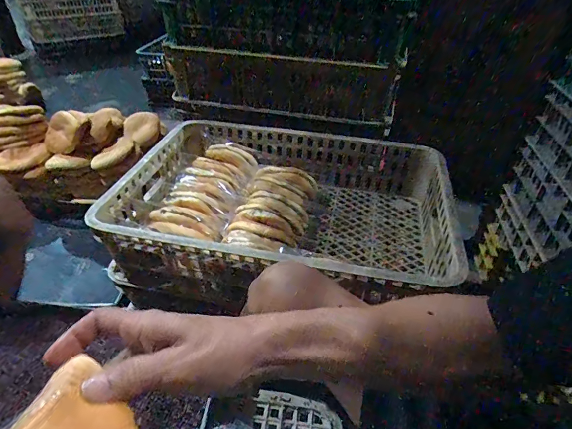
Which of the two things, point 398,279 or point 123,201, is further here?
point 123,201

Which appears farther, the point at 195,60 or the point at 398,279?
the point at 195,60

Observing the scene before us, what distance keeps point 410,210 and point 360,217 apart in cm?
11.8

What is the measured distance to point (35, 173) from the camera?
3.613 feet

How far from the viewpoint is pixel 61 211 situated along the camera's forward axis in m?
1.12

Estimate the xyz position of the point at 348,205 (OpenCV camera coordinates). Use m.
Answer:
(0.145, -0.020, 0.857)

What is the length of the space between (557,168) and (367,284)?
0.50 metres

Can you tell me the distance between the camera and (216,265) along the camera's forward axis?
59.1 centimetres

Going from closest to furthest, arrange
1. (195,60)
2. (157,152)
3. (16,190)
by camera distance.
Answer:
(157,152) < (195,60) < (16,190)

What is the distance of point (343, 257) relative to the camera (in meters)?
0.72

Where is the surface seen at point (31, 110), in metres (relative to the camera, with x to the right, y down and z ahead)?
(-0.853, -0.346, 1.231)

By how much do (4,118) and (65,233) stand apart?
0.43 meters

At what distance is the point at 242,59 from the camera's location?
2.909ft

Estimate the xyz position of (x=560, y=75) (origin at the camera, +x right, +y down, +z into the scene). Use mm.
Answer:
(489, -247, 654)

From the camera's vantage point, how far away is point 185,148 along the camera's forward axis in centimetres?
86.7

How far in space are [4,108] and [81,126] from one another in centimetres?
31.4

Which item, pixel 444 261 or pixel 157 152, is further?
pixel 157 152

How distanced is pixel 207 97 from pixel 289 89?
249 millimetres

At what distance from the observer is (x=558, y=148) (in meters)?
0.76

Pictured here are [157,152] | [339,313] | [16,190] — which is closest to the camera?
[339,313]

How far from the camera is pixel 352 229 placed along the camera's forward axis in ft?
2.60

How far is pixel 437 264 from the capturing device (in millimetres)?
644

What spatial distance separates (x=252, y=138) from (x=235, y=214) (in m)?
0.23
